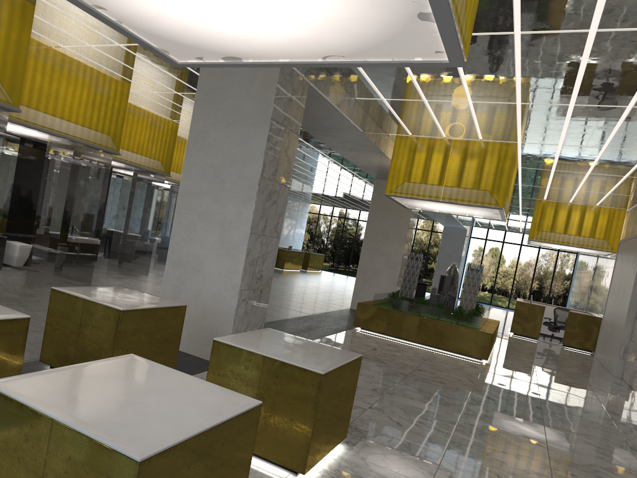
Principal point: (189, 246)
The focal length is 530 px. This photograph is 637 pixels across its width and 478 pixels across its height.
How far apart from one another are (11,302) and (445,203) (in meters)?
12.0

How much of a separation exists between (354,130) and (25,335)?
1063 cm

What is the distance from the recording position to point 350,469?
5.89 m

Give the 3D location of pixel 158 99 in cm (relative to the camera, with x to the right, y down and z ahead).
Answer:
(-93, -458, 1644)

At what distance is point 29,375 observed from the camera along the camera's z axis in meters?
3.66

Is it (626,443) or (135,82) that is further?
(135,82)

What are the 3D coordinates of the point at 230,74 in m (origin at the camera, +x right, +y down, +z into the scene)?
(0.75, -3.10, 9.52)

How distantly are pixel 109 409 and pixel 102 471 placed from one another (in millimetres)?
509

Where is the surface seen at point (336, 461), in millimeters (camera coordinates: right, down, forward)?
(1661, 2439, 6041)

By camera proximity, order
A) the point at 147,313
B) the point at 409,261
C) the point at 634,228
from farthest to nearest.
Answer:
1. the point at 634,228
2. the point at 409,261
3. the point at 147,313

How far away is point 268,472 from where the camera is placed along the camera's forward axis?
5.46m

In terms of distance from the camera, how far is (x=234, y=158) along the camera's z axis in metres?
9.39

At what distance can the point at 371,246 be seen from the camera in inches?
845

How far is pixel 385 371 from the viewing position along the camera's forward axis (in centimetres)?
1119

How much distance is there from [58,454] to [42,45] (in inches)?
447

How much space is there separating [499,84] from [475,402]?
234 inches

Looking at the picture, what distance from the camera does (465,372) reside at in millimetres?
12643

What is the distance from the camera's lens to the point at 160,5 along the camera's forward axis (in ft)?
14.7

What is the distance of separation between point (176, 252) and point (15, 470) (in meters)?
6.90

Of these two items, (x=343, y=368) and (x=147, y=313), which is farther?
(x=147, y=313)

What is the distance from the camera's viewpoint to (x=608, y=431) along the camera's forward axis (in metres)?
9.56

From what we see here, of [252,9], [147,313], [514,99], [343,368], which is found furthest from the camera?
[514,99]

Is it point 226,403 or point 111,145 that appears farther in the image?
point 111,145
